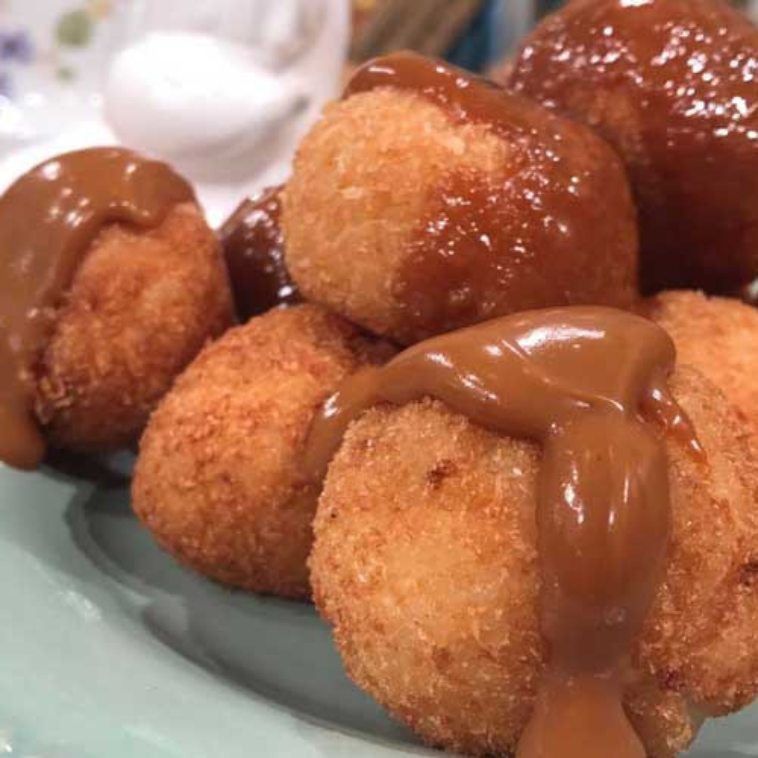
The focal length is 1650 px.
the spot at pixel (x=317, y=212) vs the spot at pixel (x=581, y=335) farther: the spot at pixel (x=317, y=212)
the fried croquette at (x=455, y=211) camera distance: 8.4 inches
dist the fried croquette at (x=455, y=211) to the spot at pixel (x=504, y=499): 1.8 inches
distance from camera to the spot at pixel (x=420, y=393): 7.6 inches
